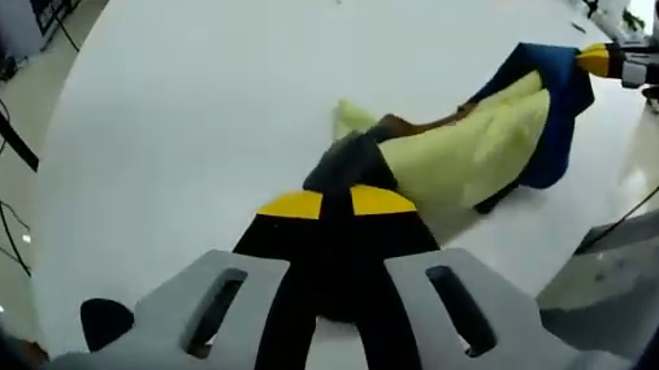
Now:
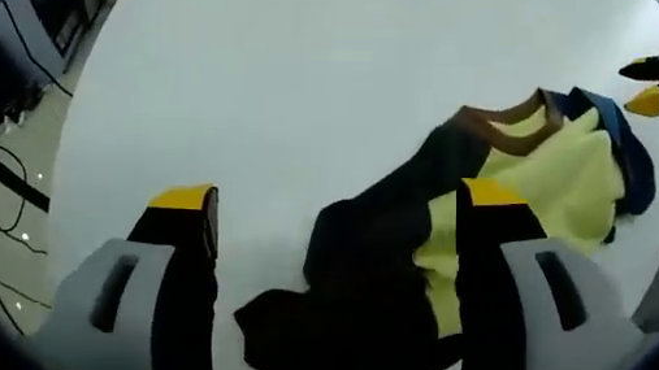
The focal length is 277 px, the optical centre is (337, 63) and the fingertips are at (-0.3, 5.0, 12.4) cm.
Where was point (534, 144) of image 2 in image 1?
[429, 129]
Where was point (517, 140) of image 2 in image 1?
[415, 124]
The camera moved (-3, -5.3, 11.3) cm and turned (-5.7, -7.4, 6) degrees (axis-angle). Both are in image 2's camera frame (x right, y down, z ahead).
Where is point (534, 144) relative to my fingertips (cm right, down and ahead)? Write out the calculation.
Match in image 1: (429, 129)
Lens distortion: too large to triangulate
Estimated depth ≈ 19.4 cm
Right of the camera ≈ 17.7 cm
Down from the camera ≈ 7.3 cm
Offset = (right, down, depth) − fingertips = (17.7, 7.3, 19.4) − (-0.3, 5.0, 12.4) = (18.0, 2.3, 7.0) cm
Would closing now pinch that exact spot? no
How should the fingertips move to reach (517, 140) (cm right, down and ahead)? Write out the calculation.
Match in image 1: (415, 124)
Lens distortion: too large to triangulate
Estimated depth ≈ 19.9 cm
Right of the camera ≈ 15.9 cm
Down from the camera ≈ 6.8 cm
Offset = (right, down, depth) − fingertips = (15.9, 6.8, 19.9) − (-0.3, 5.0, 12.4) = (16.2, 1.8, 7.5) cm
Would closing now pinch that exact spot? no
